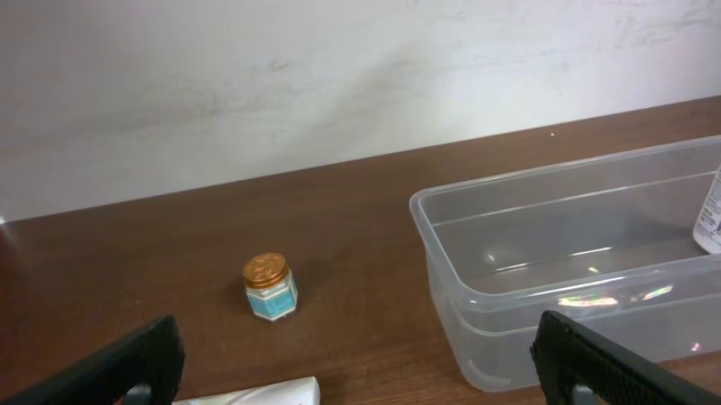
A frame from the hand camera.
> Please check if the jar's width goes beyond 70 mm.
No
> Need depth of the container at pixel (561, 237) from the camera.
Around 338 mm
